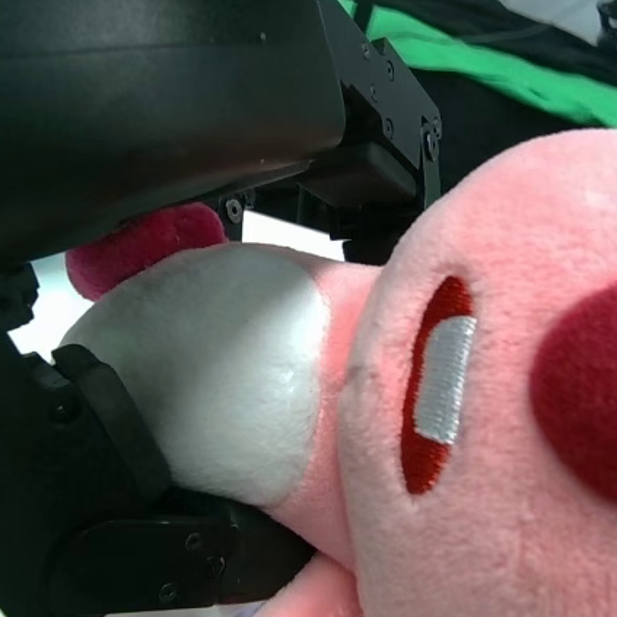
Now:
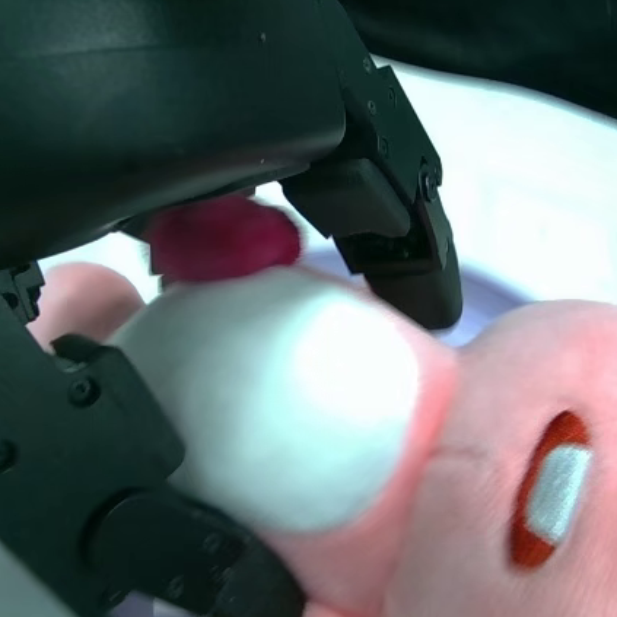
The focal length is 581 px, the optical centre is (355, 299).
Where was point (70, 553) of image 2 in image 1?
on the gripper
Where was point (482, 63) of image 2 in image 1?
hidden
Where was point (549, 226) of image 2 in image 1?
hidden
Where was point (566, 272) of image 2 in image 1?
hidden
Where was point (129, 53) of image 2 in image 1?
on the gripper
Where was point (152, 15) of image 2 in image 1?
on the gripper
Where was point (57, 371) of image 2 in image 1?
on the gripper
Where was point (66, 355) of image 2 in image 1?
on the gripper
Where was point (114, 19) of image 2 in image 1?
on the gripper
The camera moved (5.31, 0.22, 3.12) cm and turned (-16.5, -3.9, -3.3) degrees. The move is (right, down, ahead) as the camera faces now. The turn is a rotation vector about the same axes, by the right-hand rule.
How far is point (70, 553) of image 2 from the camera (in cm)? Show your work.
Same point in image 1: it moves with the camera, so can't triangulate
Estimated depth: about 8.0 cm
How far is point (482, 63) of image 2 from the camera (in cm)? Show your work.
Same point in image 1: hidden, so can't triangulate
Estimated depth: about 68.5 cm
